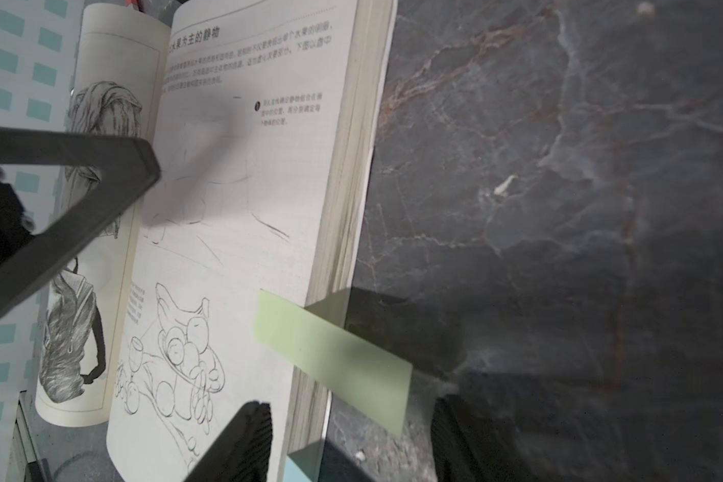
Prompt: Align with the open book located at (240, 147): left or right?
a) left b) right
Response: a) left

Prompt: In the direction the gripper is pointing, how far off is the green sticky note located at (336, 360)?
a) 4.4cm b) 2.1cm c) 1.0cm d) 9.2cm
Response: b) 2.1cm

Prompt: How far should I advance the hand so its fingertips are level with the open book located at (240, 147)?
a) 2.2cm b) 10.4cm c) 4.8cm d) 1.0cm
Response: b) 10.4cm

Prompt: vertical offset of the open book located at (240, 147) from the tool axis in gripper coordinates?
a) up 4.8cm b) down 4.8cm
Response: a) up 4.8cm

